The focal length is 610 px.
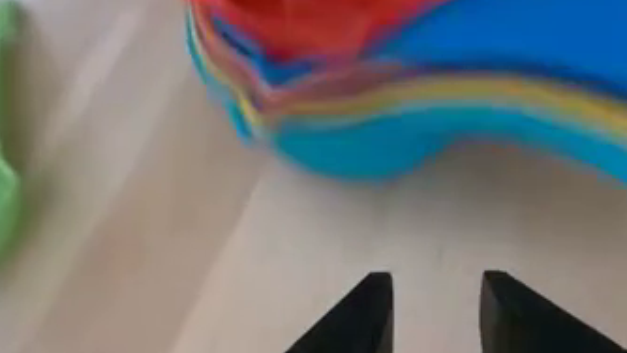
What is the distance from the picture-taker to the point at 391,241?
196mm

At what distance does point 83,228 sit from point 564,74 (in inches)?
6.82

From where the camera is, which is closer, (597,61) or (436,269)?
(597,61)

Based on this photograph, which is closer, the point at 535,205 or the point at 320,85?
the point at 320,85

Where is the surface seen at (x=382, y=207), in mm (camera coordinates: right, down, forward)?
(23, 10, 201)

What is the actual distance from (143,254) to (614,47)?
0.164m

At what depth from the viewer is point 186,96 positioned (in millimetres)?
238

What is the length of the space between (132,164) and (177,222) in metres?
0.031

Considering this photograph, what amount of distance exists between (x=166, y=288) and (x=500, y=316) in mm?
149

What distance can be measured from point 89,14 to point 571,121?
0.666 feet

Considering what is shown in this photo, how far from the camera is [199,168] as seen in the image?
0.225 metres

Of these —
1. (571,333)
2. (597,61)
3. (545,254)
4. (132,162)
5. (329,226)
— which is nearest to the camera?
(571,333)

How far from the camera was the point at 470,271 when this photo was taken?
0.610 ft

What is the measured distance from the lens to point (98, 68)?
0.833 feet

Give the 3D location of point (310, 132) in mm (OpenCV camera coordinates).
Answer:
(0, -12, 174)

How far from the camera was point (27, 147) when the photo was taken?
0.249 metres

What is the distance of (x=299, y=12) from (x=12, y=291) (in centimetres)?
14.8

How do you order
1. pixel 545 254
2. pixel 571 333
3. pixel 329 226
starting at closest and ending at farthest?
pixel 571 333 < pixel 545 254 < pixel 329 226

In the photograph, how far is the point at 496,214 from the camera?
190 mm

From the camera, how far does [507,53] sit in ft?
0.489

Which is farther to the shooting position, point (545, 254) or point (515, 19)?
point (545, 254)

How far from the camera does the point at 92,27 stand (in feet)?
0.863

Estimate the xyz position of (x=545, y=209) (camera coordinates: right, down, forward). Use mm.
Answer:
(74, 10, 187)
